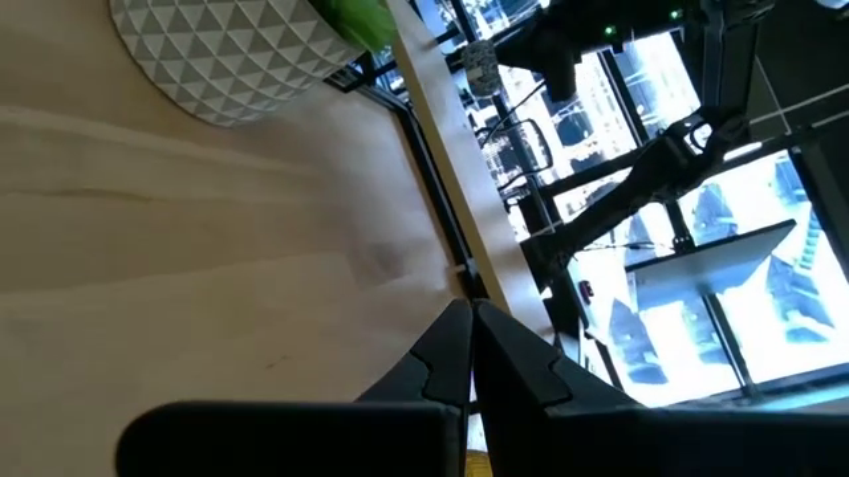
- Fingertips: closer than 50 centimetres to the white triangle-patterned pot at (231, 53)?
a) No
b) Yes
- b
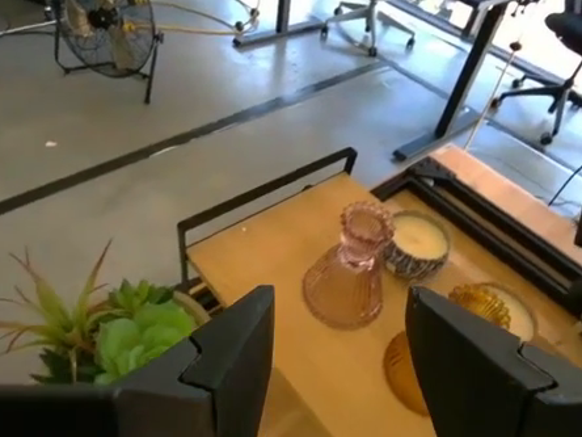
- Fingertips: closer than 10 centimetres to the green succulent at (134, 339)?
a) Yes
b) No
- b
